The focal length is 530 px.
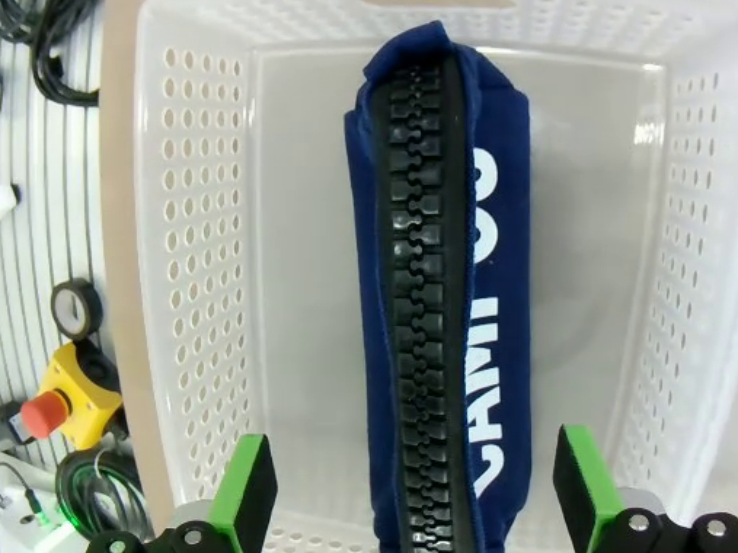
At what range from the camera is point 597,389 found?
0.230 meters

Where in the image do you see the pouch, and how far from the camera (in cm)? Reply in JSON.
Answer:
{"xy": [435, 297], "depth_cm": 14.3}

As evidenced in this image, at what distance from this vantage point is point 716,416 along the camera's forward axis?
15.1cm

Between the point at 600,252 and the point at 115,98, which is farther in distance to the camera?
the point at 115,98

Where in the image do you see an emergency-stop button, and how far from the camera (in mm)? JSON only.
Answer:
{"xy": [42, 406], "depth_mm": 404}

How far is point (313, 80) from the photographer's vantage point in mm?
231

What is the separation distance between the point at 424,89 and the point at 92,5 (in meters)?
0.413

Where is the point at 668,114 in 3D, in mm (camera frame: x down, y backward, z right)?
(-69, -188, 123)

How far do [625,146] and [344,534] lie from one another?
25.1cm

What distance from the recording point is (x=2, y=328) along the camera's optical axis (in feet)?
1.693

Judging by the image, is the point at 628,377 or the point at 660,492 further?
the point at 628,377

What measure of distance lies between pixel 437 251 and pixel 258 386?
0.558 ft

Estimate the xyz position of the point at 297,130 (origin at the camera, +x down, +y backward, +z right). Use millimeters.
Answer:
(-68, -239, -34)

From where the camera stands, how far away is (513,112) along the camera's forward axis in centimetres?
18.9

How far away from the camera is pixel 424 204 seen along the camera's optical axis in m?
0.140

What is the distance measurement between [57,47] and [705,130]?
0.524 metres

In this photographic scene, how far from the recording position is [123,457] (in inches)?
19.51

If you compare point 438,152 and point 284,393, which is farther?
point 284,393

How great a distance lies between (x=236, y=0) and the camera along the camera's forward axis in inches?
6.61
